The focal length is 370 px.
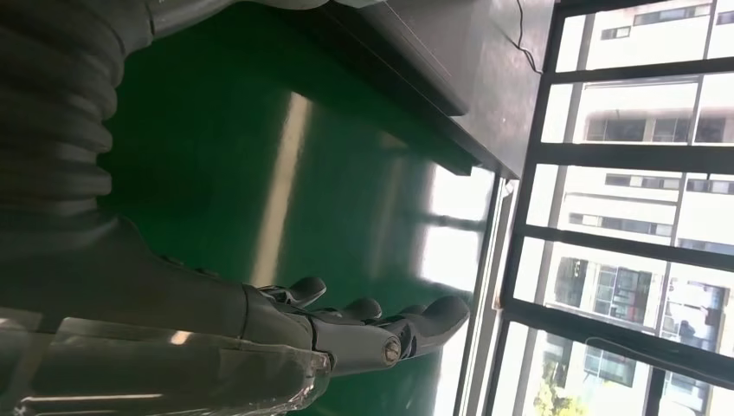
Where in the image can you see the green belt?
[216, 165]

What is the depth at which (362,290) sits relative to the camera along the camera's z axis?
45.4 centimetres

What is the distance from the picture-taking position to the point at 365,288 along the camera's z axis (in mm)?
457

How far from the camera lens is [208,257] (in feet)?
0.926
